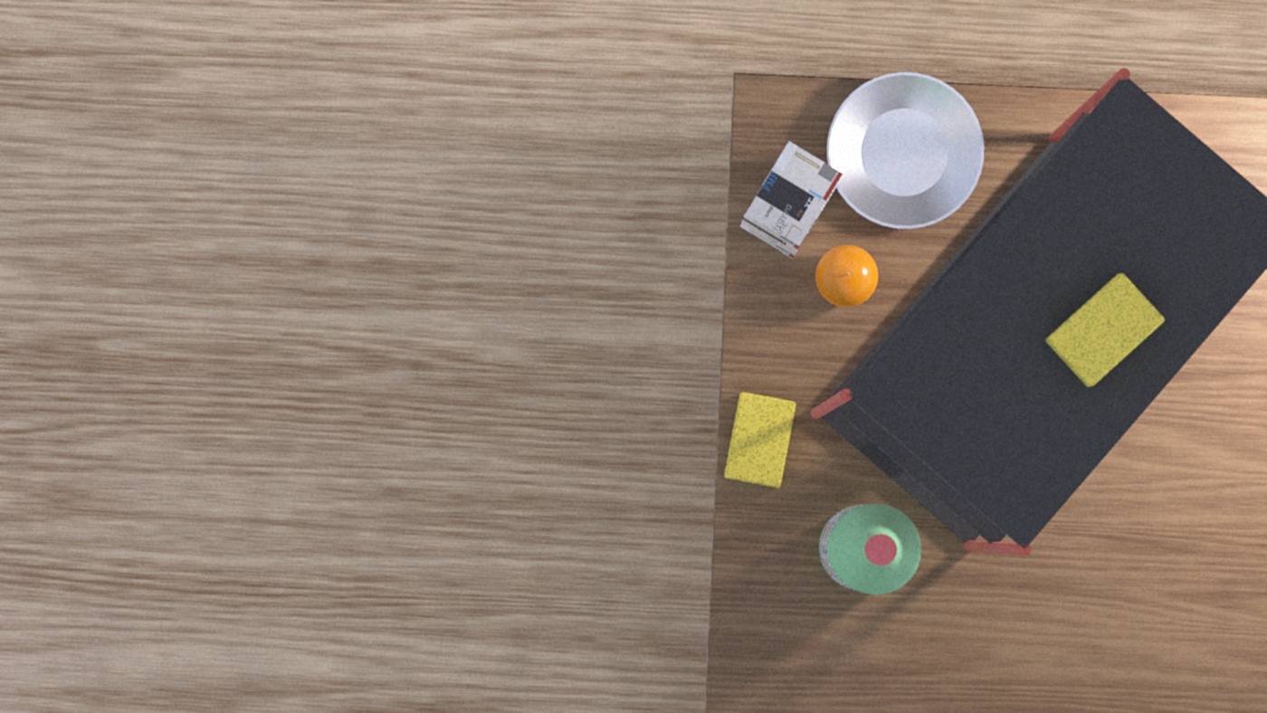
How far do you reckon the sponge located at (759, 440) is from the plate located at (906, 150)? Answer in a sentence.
The actual distance between the sponge located at (759, 440) and the plate located at (906, 150) is close to 1.1 ft.
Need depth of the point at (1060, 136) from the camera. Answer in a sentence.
The camera's distance to the point at (1060, 136) comes out to 12.6 ft.
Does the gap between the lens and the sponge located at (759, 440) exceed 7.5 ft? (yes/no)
yes
